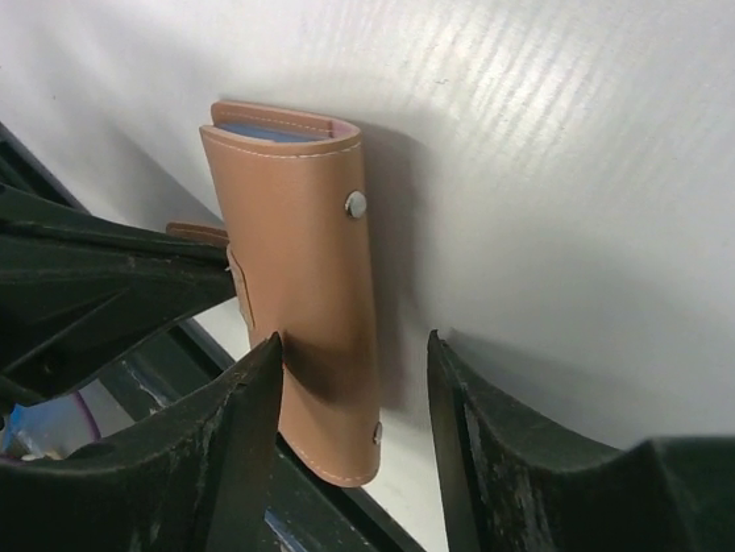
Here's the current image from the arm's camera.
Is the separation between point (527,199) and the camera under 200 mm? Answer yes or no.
yes
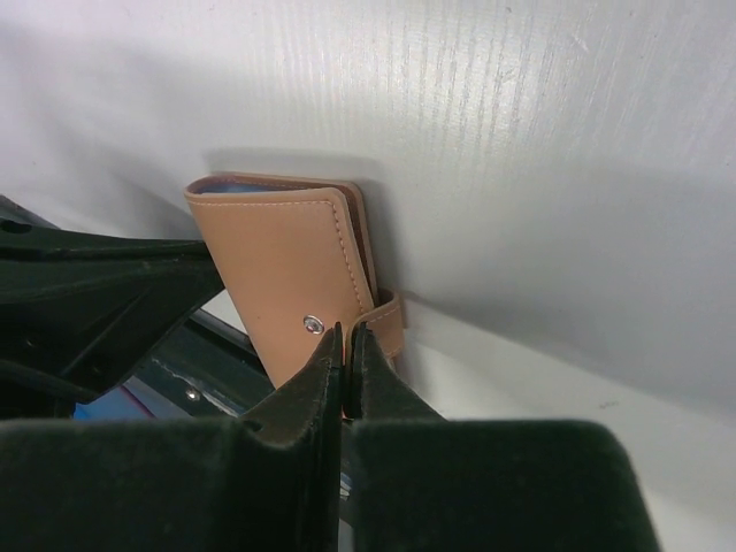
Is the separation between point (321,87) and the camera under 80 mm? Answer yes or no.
no
